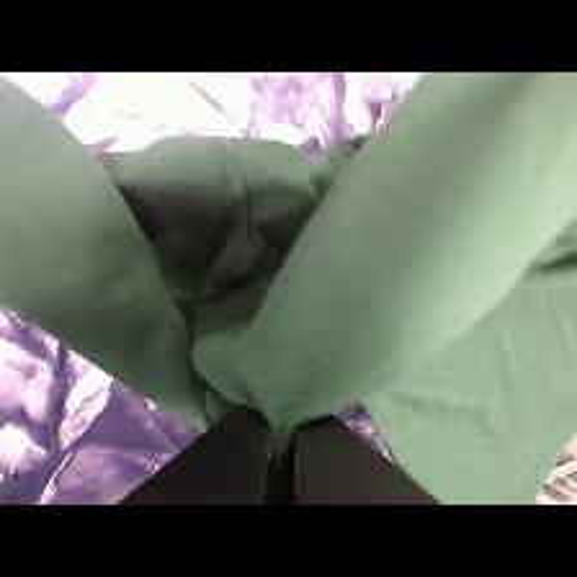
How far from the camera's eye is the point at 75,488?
11.07 inches

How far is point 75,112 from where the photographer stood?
23.1cm

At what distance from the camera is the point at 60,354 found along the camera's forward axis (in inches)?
10.18

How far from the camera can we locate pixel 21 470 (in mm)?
264

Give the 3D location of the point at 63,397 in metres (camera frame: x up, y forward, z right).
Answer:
(-0.043, 0.265, -0.089)

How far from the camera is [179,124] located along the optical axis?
0.836ft

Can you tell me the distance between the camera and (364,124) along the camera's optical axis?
307 millimetres

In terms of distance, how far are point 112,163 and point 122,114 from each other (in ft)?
0.07

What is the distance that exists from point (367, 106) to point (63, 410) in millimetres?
202

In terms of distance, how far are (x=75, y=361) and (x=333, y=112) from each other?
6.49 inches

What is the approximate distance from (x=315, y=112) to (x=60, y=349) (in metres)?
0.16

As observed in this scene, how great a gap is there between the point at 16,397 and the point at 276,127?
162 millimetres

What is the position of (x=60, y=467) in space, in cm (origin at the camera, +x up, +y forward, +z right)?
(-7.5, 27.4, -9.3)

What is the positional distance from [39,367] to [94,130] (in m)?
0.10

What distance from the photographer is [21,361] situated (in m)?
0.25

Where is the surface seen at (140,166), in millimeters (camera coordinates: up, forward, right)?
(51, 239, -50)

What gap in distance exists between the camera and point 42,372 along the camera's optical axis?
0.26 meters

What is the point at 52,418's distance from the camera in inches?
10.44
